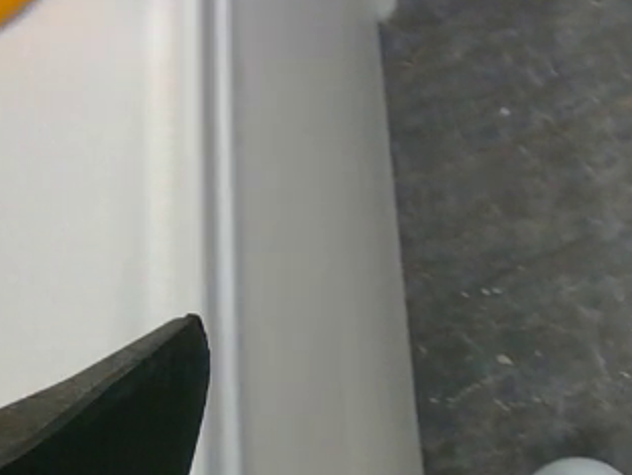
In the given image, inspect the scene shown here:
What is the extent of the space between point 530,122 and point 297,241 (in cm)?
31.0

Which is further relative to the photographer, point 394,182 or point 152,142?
point 394,182

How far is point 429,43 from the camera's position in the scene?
22.95 inches

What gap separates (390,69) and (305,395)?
14.66 inches

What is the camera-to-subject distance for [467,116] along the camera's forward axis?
554 mm

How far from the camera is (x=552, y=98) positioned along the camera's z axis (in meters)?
0.541

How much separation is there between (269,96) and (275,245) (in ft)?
0.179

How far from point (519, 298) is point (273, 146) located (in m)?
0.279

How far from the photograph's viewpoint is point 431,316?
511 mm

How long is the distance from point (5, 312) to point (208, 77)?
8.7cm

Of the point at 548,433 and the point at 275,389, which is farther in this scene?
the point at 548,433

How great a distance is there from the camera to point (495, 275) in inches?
20.03

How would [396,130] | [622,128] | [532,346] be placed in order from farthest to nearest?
[396,130]
[622,128]
[532,346]

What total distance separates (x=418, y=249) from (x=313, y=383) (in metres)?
0.268

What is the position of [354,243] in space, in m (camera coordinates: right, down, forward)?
(0.019, 0.003, 0.382)

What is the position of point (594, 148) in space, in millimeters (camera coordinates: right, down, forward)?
(190, -61, 519)

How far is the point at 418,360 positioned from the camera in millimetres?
504

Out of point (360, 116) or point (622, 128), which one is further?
point (622, 128)

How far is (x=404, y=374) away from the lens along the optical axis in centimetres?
46.6

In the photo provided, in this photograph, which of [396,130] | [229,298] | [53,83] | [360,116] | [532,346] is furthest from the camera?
[396,130]

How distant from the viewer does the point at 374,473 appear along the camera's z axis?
343 millimetres

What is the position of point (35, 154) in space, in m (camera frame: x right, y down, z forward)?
(-0.083, -0.025, 0.252)

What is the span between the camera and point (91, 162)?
24.3 cm
